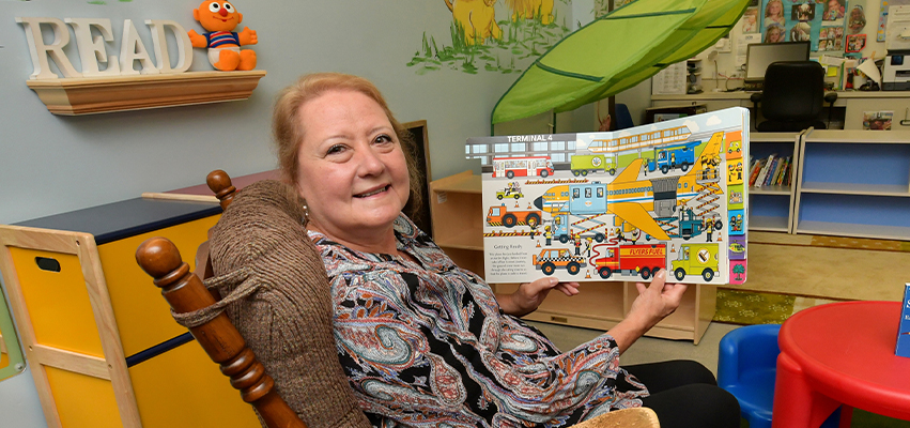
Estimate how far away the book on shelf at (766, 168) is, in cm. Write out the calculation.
Edge pixels: (775, 154), (757, 187)
Physical size ~ 27.5 cm
Size in the image = sqrt((775 - 757)**2 + (187 - 154)**2) = 38 px
Focal length ~ 570 px
Depth = focal length * physical size / size in the image = 570 * 27.5 / 38 = 412.5 cm
